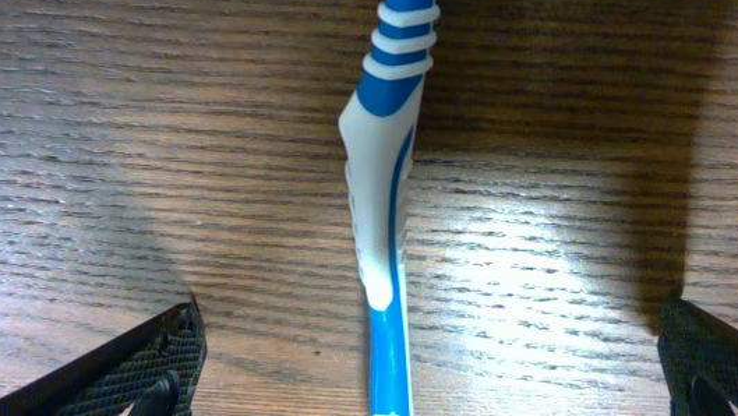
Check the distance from my fingertips to the blue-and-white toothbrush. Measure in millimetres.
=> Estimated at 51 mm.
